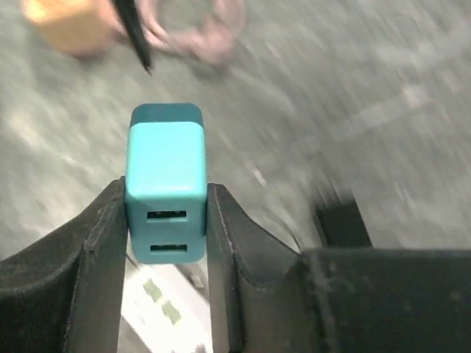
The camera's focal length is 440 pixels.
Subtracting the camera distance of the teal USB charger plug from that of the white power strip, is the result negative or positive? positive
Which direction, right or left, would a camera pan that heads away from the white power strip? right
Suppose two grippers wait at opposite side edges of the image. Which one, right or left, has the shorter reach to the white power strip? left
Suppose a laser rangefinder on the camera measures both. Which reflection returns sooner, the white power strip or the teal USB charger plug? the teal USB charger plug
